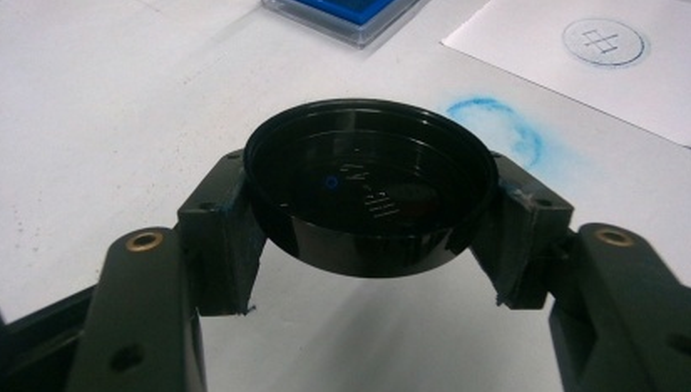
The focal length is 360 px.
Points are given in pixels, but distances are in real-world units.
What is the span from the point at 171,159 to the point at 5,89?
137 mm

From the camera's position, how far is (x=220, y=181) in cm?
7.6

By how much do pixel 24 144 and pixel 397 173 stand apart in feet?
0.708

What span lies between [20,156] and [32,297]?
0.286 ft

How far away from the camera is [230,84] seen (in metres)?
0.206

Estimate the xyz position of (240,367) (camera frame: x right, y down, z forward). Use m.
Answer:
(-0.037, 0.060, 0.126)

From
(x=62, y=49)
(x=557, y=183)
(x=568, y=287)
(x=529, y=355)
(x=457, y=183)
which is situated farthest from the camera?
(x=62, y=49)

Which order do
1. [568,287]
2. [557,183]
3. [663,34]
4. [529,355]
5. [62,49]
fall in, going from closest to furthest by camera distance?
[568,287], [529,355], [557,183], [663,34], [62,49]

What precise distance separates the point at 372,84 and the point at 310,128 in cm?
11.8

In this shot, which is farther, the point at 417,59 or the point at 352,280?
the point at 417,59

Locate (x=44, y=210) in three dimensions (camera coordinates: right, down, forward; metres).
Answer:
(-0.142, 0.007, 0.169)

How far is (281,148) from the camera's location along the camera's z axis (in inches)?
3.43

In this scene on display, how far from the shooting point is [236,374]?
0.124 meters

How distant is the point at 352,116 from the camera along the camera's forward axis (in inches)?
3.53

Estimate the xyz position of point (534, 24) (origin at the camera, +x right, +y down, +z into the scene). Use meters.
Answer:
(0.110, -0.100, 0.210)

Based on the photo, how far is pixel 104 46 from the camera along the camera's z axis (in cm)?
23.7

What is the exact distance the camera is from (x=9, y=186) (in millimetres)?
178

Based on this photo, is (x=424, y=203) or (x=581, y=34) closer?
(x=424, y=203)

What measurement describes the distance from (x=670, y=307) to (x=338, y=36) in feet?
0.683

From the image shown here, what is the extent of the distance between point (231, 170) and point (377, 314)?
0.258 feet

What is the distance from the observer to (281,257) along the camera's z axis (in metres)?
0.146

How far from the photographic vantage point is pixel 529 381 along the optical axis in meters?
0.116

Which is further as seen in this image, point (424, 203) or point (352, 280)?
point (352, 280)
